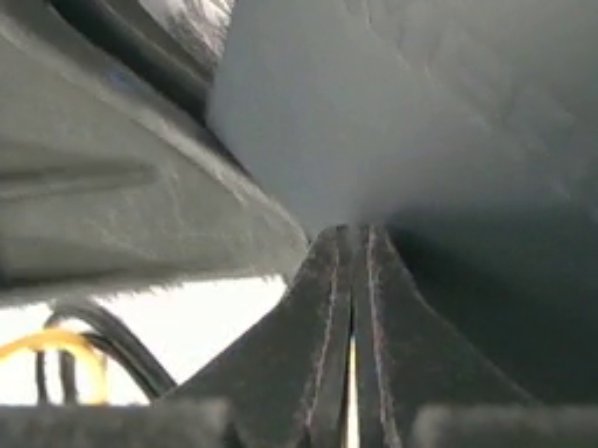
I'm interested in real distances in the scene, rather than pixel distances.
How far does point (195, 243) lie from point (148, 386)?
12.3 centimetres

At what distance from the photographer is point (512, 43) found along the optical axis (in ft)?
0.381

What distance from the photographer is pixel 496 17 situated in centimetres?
11.7

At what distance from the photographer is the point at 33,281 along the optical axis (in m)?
0.187

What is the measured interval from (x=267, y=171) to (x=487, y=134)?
56 mm

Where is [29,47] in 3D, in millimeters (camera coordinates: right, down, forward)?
(-49, -32, 168)

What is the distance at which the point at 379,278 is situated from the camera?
0.118 metres

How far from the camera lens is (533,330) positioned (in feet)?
0.429

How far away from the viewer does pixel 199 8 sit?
215 mm

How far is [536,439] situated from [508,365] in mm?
107

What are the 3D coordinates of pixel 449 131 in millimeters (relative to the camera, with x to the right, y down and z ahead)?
(22, -13, 130)

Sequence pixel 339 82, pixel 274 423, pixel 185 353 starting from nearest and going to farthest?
pixel 274 423, pixel 339 82, pixel 185 353

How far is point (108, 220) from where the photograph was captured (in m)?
0.181

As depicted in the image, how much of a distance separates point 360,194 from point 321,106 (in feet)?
0.053

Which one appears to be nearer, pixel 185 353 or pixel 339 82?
pixel 339 82

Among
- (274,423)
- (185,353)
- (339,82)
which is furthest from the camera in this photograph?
(185,353)

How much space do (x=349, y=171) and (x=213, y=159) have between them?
3.2 centimetres

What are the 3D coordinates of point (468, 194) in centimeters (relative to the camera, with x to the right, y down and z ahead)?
(2.5, -0.4, 13.2)

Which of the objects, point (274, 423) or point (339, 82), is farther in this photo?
point (339, 82)

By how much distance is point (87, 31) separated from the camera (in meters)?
0.195

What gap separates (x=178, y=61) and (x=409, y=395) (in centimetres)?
12.9

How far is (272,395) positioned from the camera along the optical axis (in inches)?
3.28
